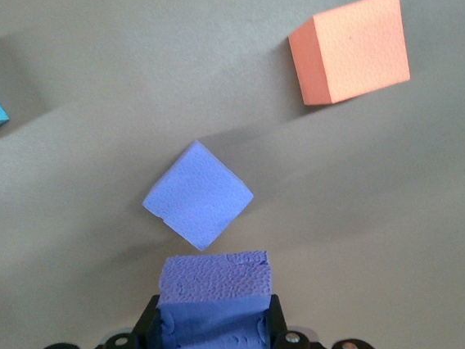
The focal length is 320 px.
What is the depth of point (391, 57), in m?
0.221
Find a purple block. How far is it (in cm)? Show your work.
Location: (214, 298)
Edge pixels: (162, 319), (263, 320)
Apparent span = √((263 - 162)² + (320 - 319)²) = 101 px
Physical span ≈ 4.4 cm
Distance = focal length × physical span / apparent span = 320 × 4.4 / 101 = 13.9 cm
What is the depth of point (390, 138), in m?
0.296
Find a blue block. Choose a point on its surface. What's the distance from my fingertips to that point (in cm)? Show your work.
Where the fingertips would meet: at (215, 309), depth ≈ 16.4 cm
Blue block: at (198, 196), depth ≈ 23.4 cm
Forward = object depth - fingertip depth = 23.4 - 16.4 = 7.0 cm
Right of the fingertips ≈ -1.7 cm
Down from the fingertips ≈ -5.8 cm
Total distance = √(forward² + right² + down²) = √(7.0² + (-1.7)² + (-5.8)²) = 9.2 cm
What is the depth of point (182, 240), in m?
0.302
